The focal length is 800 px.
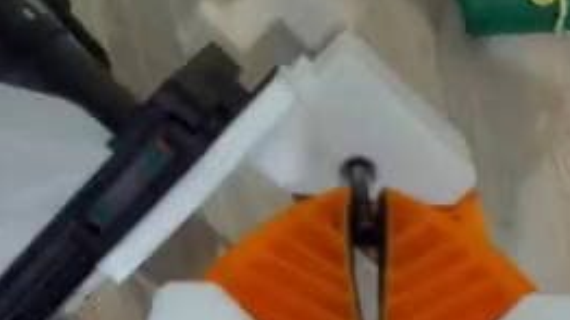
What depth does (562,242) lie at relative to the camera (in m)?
0.399

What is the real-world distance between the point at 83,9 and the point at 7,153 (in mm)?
231

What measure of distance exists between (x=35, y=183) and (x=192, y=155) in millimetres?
38

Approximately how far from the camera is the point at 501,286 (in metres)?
0.158

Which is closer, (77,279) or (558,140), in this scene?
(77,279)

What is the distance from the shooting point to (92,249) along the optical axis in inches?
8.42

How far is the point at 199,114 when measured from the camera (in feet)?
0.683

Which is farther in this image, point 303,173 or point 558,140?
point 558,140

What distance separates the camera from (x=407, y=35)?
0.384 metres

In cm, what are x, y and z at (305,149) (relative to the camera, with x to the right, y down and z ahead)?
(0.6, -0.3, 20.8)

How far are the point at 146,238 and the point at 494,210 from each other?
0.239 m

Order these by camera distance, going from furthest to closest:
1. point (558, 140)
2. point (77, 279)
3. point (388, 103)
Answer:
point (558, 140) > point (77, 279) > point (388, 103)

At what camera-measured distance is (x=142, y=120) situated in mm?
207

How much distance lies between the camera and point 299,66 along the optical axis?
0.204 metres

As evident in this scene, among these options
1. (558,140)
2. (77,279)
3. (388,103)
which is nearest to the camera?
(388,103)

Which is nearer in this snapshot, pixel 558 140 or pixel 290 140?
pixel 290 140

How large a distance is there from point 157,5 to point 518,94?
181mm

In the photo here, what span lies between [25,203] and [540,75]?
0.265m

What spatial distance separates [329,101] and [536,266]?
24.3 centimetres

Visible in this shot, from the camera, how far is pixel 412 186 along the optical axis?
0.213 metres

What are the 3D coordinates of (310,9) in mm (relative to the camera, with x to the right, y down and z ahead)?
(12, -72, 386)

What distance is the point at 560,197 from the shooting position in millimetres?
394

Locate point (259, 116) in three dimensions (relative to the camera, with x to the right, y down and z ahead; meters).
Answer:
(-0.006, -0.011, 0.197)
